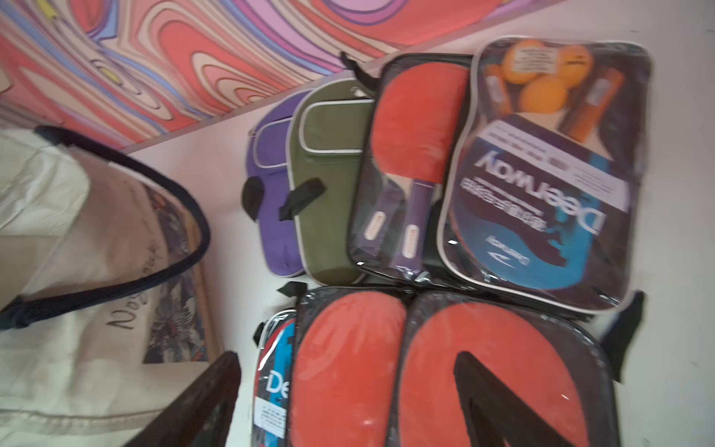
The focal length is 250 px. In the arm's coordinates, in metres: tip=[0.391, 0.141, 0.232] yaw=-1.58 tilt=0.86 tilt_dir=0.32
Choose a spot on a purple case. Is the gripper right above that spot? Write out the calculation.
Purple case: at (270, 174)
Going straight down, the gripper lands at: (407, 338)
Gap right in the image: about -0.203 m
Gap up in the image: about 0.220 m
Image right, in the arm's axes = (cos(yaw), sin(yaw)) = (cos(-1.58), sin(-1.58)) = (-0.009, -1.000)
Image up, in the arm's axes = (-sin(yaw), cos(yaw)) = (1.000, -0.009)
Move = gap right * image right + gap up * image up = -0.203 * (-0.009, -1.000) + 0.220 * (1.000, -0.009) = (0.222, 0.201) m
Goal = tip + move = (0.391, 0.141) + (0.222, 0.201) = (0.613, 0.342) m
Distance to move = sqrt(0.222^2 + 0.201^2) = 0.299 m
Lined up (within 0.02 m)? 0.299 >= 0.02, so no
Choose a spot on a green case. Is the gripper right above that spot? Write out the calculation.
Green case: at (329, 174)
Going straight down, the gripper lands at: (407, 338)
Gap right in the image: about -0.094 m
Gap up in the image: about 0.191 m
Image right, in the arm's axes = (cos(yaw), sin(yaw)) = (cos(-1.58), sin(-1.58)) = (-0.009, -1.000)
Image up, in the arm's axes = (-sin(yaw), cos(yaw)) = (1.000, -0.009)
Move = gap right * image right + gap up * image up = -0.094 * (-0.009, -1.000) + 0.191 * (1.000, -0.009) = (0.192, 0.092) m
Goal = tip + move = (0.391, 0.141) + (0.192, 0.092) = (0.583, 0.233) m
Distance to move = sqrt(0.192^2 + 0.092^2) = 0.213 m
Lined up (within 0.02 m)? 0.213 >= 0.02, so no
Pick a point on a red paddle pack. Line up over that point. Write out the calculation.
Red paddle pack: at (414, 155)
Going straight down, the gripper lands at: (407, 338)
Gap right in the image: about 0.022 m
Gap up in the image: about 0.188 m
Image right, in the arm's axes = (cos(yaw), sin(yaw)) = (cos(-1.58), sin(-1.58)) = (-0.009, -1.000)
Image up, in the arm's axes = (-sin(yaw), cos(yaw)) = (1.000, -0.009)
Move = gap right * image right + gap up * image up = 0.022 * (-0.009, -1.000) + 0.188 * (1.000, -0.009) = (0.188, -0.024) m
Goal = tip + move = (0.391, 0.141) + (0.188, -0.024) = (0.579, 0.117) m
Distance to move = sqrt(0.188^2 + (-0.024)^2) = 0.190 m
Already lined up (within 0.02 m)? 0.190 >= 0.02, so no
